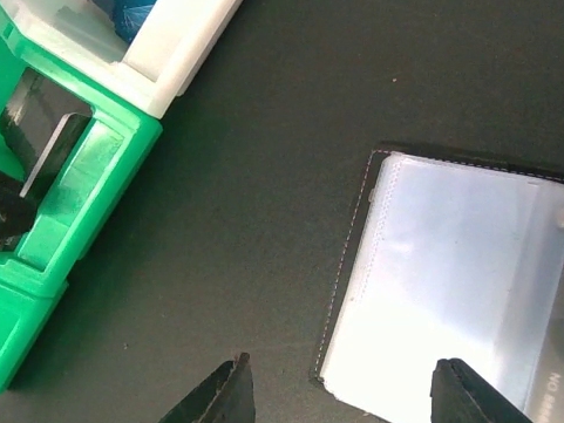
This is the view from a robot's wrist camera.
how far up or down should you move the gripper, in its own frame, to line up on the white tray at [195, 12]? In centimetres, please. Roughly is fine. For the arm to point straight at the white tray at [195, 12], its up/down shift in the gripper's own frame is 7 cm up.
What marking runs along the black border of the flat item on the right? A line of light-coloured stitching runs along the black border.
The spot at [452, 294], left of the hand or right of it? From the hand's current position, the spot at [452, 294] is to the right.
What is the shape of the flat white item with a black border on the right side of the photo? It is rectangular with slightly rounded corners.
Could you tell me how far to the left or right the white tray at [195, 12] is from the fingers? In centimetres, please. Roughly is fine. Taken left-right from the claw, the white tray at [195, 12] is located 7 cm left.
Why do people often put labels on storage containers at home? Labels allow people to identify the contents without opening each container.
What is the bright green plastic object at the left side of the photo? A plastic storage bin
